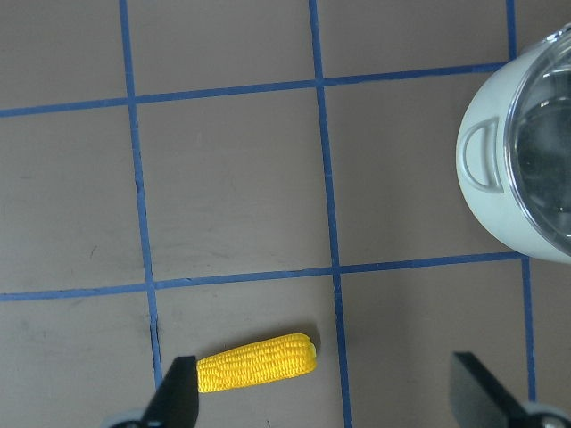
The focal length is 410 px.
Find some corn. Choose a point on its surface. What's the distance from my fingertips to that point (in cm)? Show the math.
Where the fingertips would meet: at (319, 363), depth ≈ 16.0 cm
Corn: at (284, 357), depth ≈ 48.8 cm
Ahead = object depth - fingertip depth = 48.8 - 16.0 = 32.8 cm
Right of the fingertips ≈ -1.8 cm
Down from the fingertips ≈ 11.2 cm
Straight-line distance = √(ahead² + right² + down²) = √(32.8² + (-1.8)² + 11.2²) = 34.7 cm
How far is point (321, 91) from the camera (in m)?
0.523
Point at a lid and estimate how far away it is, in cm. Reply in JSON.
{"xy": [538, 124], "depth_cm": 47.3}
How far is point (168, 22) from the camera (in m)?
0.523
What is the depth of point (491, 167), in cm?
41.0
